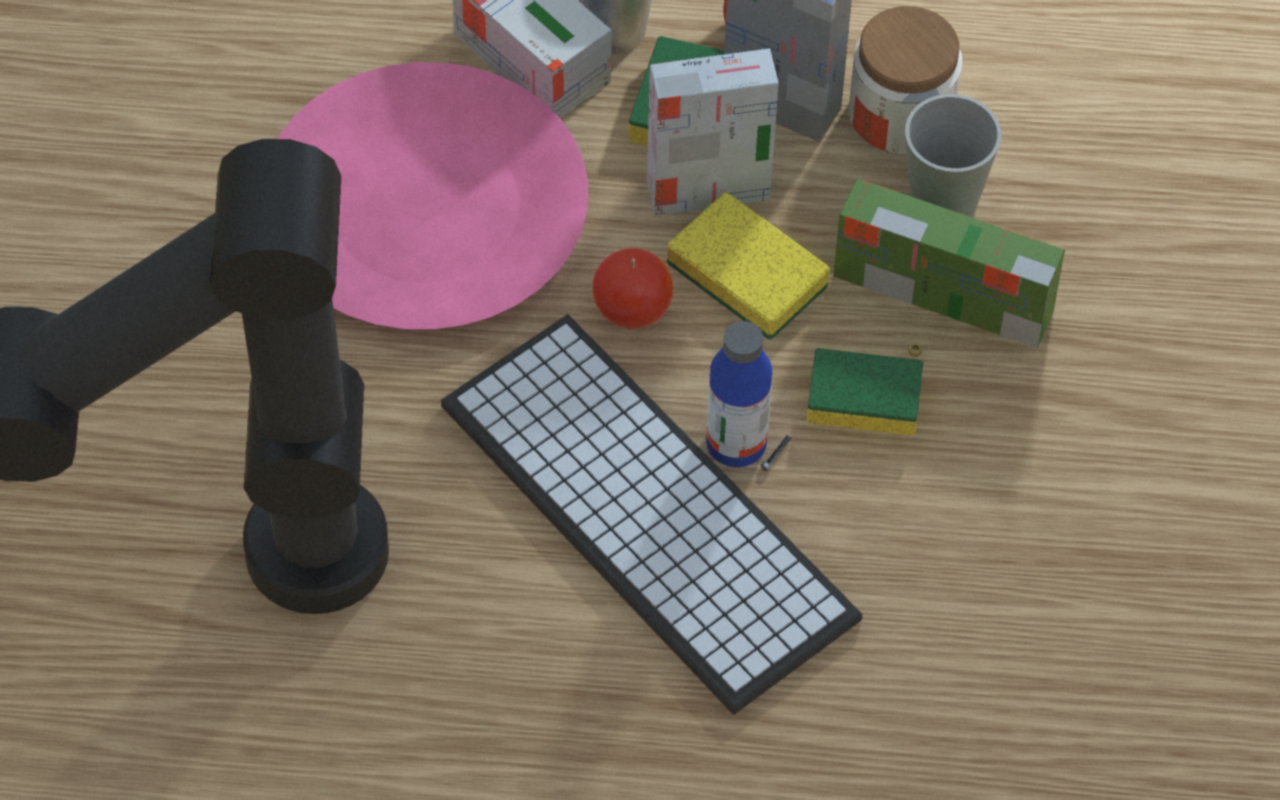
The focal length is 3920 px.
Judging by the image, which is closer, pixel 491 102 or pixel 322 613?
pixel 322 613

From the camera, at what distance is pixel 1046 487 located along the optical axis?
3.09 metres

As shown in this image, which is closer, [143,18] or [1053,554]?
[1053,554]

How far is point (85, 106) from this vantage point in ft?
10.74

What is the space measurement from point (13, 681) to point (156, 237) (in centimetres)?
42.0

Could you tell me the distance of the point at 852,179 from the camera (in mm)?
3244

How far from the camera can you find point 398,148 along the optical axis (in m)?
3.25

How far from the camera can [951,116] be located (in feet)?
10.45

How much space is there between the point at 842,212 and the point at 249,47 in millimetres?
547

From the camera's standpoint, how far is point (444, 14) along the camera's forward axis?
3.33 meters

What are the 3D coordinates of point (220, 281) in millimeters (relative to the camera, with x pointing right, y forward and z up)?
(-283, 2646, 80)

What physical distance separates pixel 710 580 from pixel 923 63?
48.0cm

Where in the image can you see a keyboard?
(652, 513)

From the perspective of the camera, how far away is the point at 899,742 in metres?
2.96

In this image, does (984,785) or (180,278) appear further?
(984,785)

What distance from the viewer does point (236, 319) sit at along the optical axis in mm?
3161

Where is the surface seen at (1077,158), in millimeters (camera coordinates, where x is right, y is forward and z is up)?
(364, 3259, 201)

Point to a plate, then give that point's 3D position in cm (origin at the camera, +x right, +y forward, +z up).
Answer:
[444, 192], at (-16.1, 322.6, 17.1)

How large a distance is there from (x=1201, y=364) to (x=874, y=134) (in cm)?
33.3
